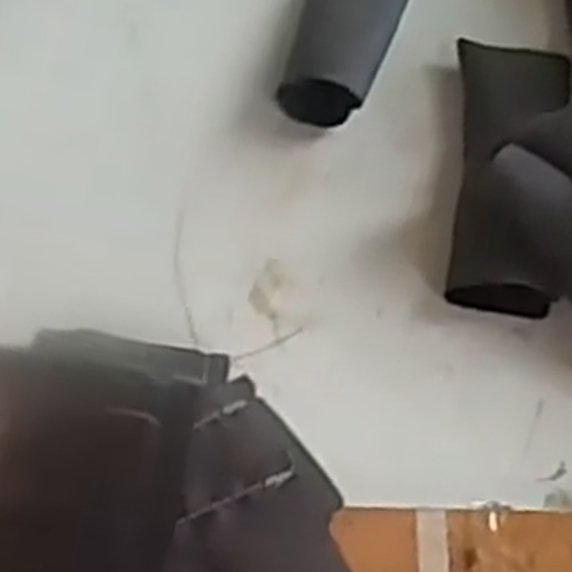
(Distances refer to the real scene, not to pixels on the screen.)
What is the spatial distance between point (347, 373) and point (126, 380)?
211 millimetres

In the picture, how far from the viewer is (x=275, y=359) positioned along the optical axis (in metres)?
0.40

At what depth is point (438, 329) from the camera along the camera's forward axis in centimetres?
40.7

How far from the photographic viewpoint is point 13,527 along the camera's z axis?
0.19 metres

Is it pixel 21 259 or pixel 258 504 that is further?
pixel 21 259

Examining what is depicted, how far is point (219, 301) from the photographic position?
0.41 metres

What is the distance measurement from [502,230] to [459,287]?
25mm

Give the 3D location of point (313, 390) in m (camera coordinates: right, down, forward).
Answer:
(0.009, 0.035, 0.391)

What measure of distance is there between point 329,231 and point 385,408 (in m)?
0.07

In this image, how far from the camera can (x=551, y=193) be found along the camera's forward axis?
1.280 feet

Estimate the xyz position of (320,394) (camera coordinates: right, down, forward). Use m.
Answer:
(0.012, 0.036, 0.391)

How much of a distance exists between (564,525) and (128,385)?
216 mm

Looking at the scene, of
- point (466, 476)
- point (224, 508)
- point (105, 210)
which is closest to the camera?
point (224, 508)

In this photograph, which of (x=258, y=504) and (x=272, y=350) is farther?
(x=272, y=350)

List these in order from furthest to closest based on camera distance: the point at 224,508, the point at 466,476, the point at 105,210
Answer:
1. the point at 105,210
2. the point at 466,476
3. the point at 224,508

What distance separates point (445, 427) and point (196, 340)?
0.09 m

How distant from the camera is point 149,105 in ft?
1.46

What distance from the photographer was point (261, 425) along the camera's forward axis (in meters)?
0.37

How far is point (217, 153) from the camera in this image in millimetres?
437

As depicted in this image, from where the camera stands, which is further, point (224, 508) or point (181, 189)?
point (181, 189)

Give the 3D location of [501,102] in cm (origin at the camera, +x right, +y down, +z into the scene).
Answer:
(7.8, -6.6, 43.9)

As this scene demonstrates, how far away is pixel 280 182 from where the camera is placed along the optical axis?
0.43m

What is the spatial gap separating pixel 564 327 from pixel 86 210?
17.3 cm
